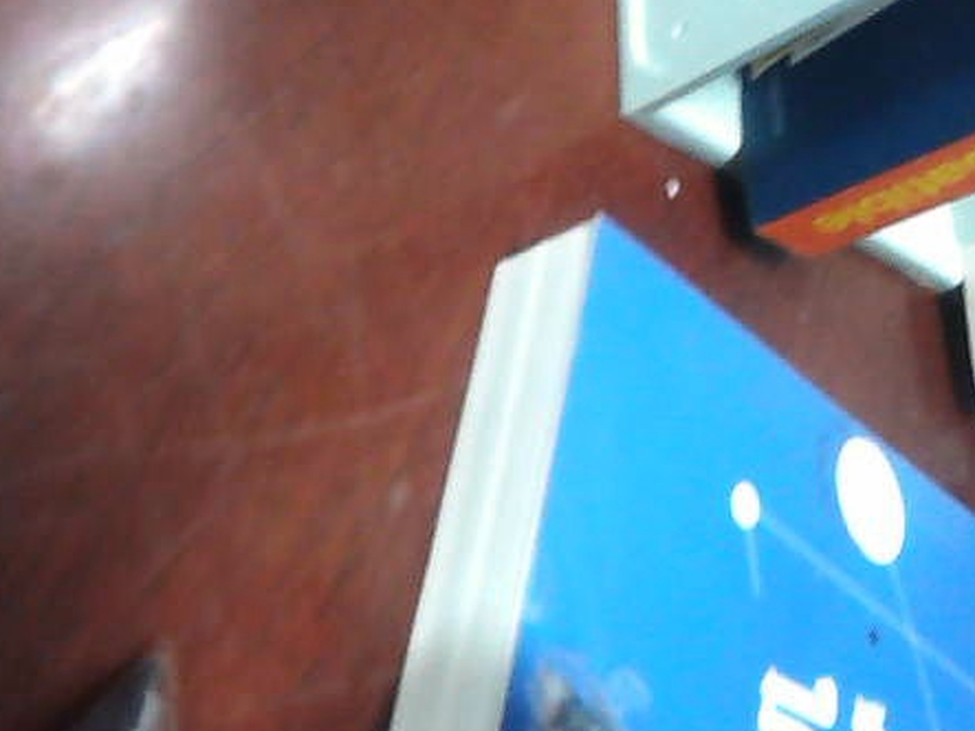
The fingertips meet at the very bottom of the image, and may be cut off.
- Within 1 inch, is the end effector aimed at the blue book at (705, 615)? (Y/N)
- N
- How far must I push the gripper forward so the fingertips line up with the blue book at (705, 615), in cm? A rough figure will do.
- Close to 3 centimetres.
